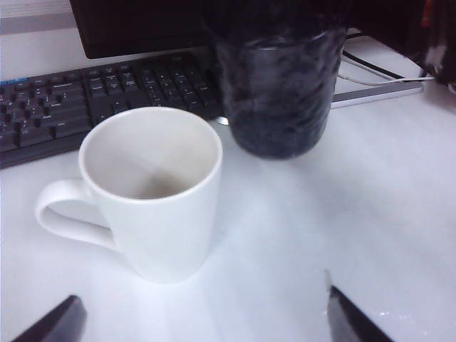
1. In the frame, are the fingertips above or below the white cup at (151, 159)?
Below
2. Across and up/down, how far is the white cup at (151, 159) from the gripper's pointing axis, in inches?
Left: 2.2 in, down: 1.3 in
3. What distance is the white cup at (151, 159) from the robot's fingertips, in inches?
Around 6.7 in
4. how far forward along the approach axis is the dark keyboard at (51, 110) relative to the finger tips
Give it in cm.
Around 28.1 cm
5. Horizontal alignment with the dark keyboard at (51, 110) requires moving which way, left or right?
Left
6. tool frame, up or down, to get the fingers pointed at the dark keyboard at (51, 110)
Down
